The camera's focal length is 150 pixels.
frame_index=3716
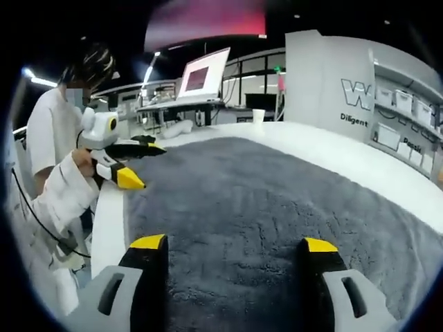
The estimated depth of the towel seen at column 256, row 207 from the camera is 159 mm.
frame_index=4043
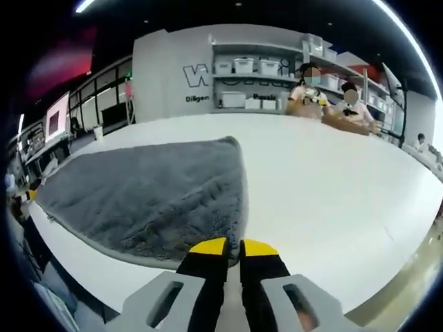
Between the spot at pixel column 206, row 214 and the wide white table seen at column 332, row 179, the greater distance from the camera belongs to the wide white table seen at column 332, row 179.
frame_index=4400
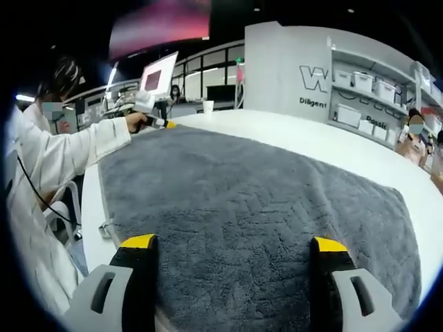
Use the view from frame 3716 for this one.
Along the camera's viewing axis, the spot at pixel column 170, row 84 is 5087 mm out.
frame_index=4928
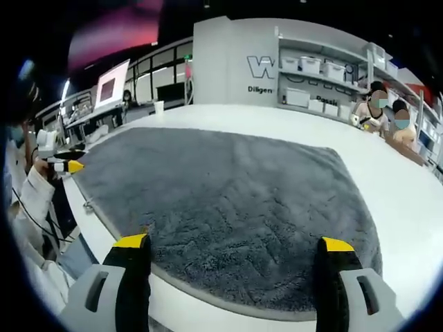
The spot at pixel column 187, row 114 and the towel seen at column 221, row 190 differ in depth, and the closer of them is the towel seen at column 221, row 190.
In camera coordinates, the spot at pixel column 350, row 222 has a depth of 114 mm.
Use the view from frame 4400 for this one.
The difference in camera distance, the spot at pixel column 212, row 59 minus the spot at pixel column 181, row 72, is -1017 mm.
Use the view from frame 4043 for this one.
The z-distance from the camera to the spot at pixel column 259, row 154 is 303 mm.
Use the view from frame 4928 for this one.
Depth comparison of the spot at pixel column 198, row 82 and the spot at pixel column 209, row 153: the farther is the spot at pixel column 198, row 82.
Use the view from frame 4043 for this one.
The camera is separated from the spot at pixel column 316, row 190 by 181 mm.
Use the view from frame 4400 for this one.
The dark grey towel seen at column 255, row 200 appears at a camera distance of 162 mm.
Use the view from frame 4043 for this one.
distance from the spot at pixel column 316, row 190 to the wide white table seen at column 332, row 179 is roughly 57 mm
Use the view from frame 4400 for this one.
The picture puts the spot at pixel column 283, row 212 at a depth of 143 mm.
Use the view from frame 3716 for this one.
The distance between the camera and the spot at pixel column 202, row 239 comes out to 118 mm.
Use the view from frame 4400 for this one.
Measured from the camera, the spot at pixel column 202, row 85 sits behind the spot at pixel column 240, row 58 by 1189 mm.
